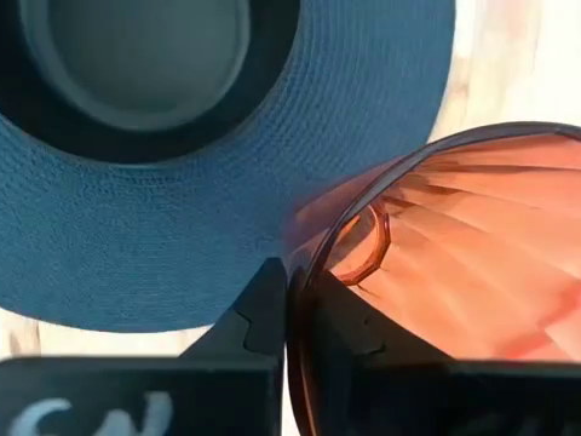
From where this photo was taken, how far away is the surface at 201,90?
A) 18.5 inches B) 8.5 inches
B
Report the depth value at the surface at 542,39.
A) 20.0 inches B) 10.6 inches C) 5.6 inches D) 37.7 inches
B
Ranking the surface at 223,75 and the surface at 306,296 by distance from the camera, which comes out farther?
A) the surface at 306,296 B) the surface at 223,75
B
